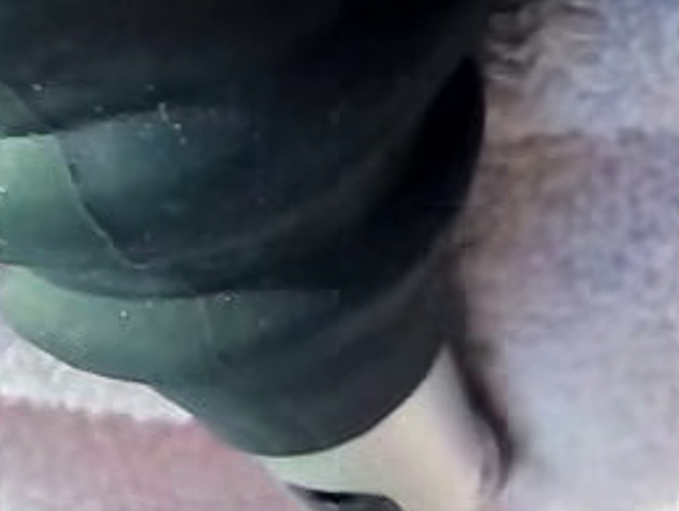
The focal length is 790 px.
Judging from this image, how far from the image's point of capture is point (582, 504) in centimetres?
10.3

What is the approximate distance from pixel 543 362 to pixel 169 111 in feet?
0.172

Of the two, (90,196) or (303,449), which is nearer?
(90,196)

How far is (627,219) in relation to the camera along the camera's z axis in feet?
0.237

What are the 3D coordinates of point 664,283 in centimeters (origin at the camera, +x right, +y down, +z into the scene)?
(3.2, 0.3, 7.4)

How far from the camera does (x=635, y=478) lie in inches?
3.77

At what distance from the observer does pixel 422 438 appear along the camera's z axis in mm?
83

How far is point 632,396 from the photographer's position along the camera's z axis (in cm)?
8.6

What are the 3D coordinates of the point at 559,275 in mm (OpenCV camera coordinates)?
(23, 2, 80)

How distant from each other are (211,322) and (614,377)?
4.7cm

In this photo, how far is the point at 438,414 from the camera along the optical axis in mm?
83

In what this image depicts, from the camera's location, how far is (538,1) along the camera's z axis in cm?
6.0

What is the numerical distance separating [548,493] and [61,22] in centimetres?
8.4

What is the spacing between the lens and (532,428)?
98 mm

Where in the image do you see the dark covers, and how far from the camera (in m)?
(143, 98), 0.056 m

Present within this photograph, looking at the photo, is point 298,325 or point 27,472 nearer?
point 298,325

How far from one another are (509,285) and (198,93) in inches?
1.65
